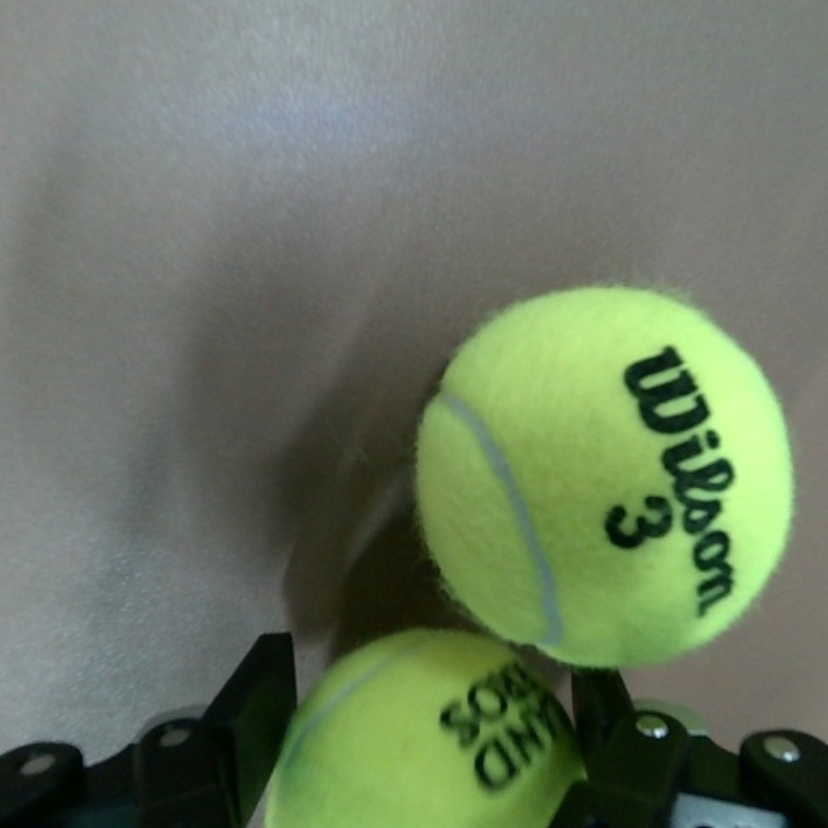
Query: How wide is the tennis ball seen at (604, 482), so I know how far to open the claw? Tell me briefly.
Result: Looks like 6.3cm.
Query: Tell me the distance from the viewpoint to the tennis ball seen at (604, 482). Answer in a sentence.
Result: The depth is 9.5cm.
